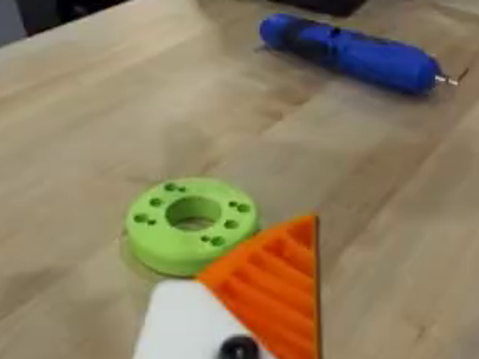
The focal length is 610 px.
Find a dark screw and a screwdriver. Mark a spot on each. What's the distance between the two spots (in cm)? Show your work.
Dark screw: at (240, 351), depth ≈ 12.9 cm
Screwdriver: at (382, 63), depth ≈ 61.2 cm
Offset across the image ≈ 19.8 cm
Depth offset = 61.2 − 12.9 = 48.3 cm
Total distance = √(offset across the image² + depth offset²) = √(19.8² + 48.3²) = 52.2 cm
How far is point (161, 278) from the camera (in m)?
0.40
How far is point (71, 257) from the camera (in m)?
0.41
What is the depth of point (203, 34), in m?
0.71
